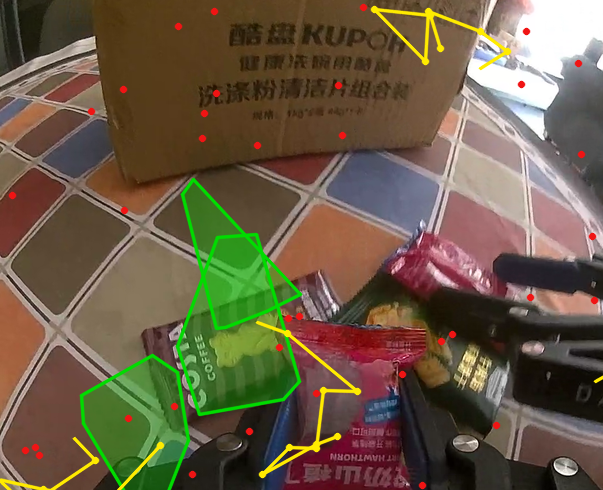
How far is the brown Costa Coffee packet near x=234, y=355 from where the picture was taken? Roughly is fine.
About 13 cm
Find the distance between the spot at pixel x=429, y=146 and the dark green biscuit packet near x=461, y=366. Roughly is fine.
About 19 cm
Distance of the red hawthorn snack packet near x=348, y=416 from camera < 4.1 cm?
Nope
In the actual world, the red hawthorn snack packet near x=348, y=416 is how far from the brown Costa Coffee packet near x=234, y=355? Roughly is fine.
About 6 cm
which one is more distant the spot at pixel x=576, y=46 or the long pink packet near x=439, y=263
The spot at pixel x=576, y=46
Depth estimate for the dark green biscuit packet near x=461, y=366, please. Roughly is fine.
About 13 cm
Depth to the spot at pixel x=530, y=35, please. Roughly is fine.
About 205 cm
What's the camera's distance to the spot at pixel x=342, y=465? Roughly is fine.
About 9 cm
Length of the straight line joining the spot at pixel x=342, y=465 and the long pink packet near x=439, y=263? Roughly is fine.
About 11 cm
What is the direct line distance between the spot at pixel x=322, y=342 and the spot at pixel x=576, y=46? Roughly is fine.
About 389 cm
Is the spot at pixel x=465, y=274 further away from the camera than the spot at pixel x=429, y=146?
Nope
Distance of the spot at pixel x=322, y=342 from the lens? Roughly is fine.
About 11 cm
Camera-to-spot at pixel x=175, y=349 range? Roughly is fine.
About 13 cm
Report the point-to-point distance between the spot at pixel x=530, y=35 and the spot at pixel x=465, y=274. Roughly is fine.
About 324 cm
